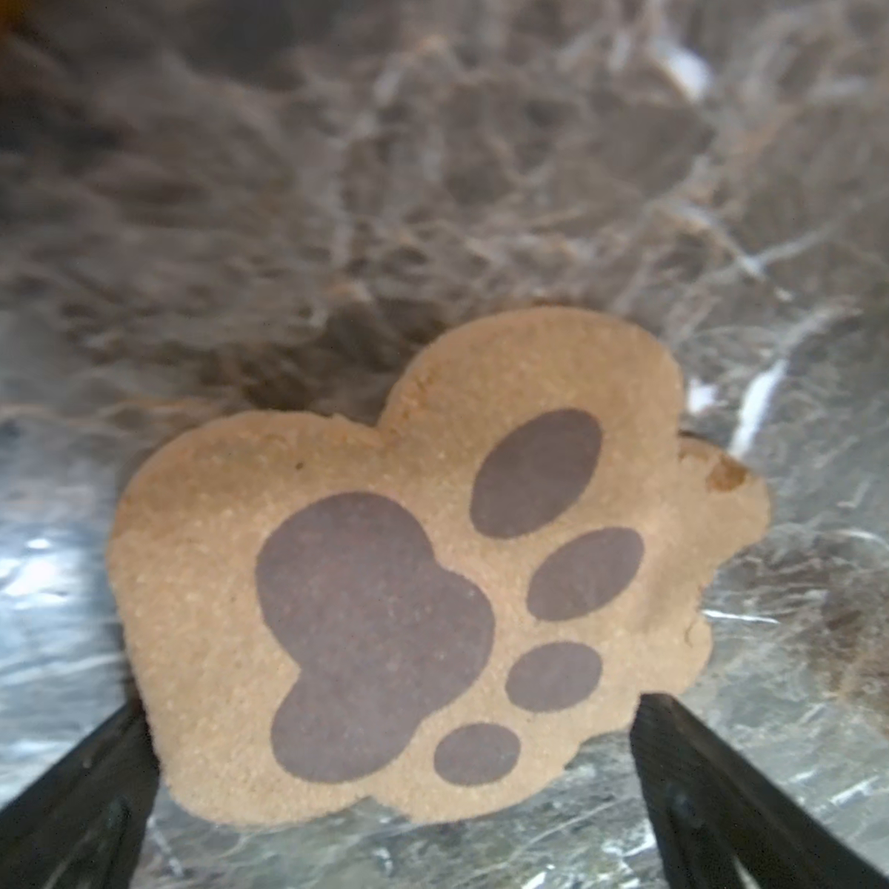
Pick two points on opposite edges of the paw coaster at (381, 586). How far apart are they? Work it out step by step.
Real size ≈ 11.5 cm
Edges: (142, 697), (743, 467)
Apparent size = √((743 − 142)² + (697 − 467)²) = 644 px
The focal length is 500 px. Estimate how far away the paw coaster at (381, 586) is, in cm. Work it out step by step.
Depth = focal length × real size ÷ apparent size = 500 × 11.5 ÷ 644 = 8.9 cm
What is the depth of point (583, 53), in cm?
6.3
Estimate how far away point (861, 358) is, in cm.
9.5
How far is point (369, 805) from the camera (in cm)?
12.5
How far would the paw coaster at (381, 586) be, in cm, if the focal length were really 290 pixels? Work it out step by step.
Depth = focal length × real size ÷ apparent size = 290 × 11.5 ÷ 644 = 5.2 cm
